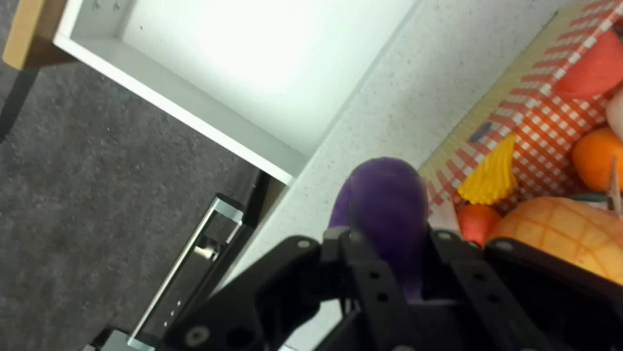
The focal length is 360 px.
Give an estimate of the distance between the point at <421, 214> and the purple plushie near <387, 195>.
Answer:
about 15 mm
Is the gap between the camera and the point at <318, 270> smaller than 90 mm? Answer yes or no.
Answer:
no
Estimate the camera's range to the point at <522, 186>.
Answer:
about 323 mm
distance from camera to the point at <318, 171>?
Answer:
about 330 mm
